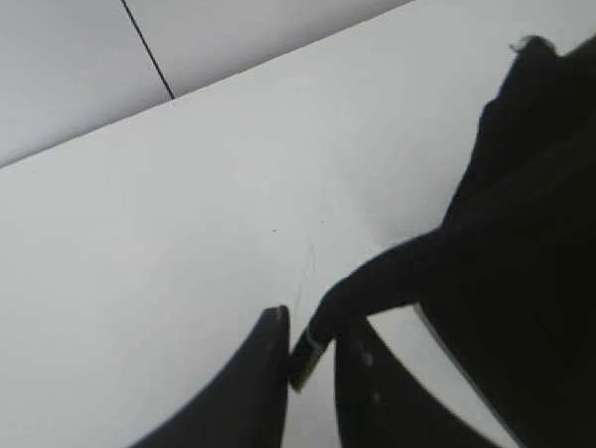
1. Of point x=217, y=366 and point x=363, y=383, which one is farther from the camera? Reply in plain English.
Between point x=363, y=383 and point x=217, y=366, the greater distance from the camera belongs to point x=217, y=366.
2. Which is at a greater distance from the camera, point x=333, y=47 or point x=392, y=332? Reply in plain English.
Of point x=333, y=47 and point x=392, y=332, the one sitting further away is point x=333, y=47.
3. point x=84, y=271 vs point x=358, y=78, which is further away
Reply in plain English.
Looking at point x=84, y=271 and point x=358, y=78, the one further back is point x=358, y=78.
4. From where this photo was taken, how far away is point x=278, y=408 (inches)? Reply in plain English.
From where the picture was taken, point x=278, y=408 is about 3.8 in away.
